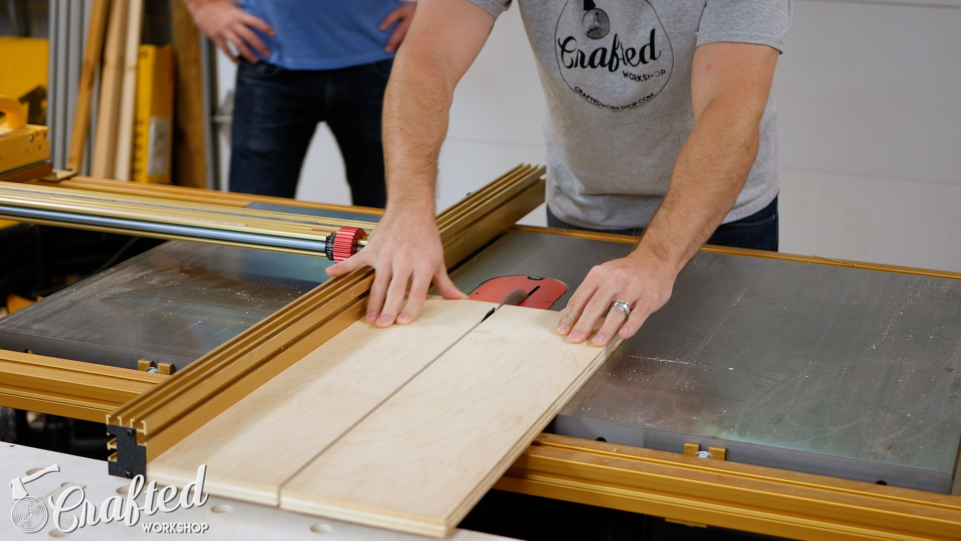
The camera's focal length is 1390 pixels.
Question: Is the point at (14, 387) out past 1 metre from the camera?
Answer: yes

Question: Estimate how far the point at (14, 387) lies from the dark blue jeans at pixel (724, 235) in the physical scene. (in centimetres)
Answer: 113.9 centimetres

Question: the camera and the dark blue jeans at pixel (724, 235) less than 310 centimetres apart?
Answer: yes

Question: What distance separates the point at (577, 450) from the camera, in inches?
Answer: 57.6 inches

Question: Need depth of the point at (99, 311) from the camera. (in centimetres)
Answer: 180.0 centimetres

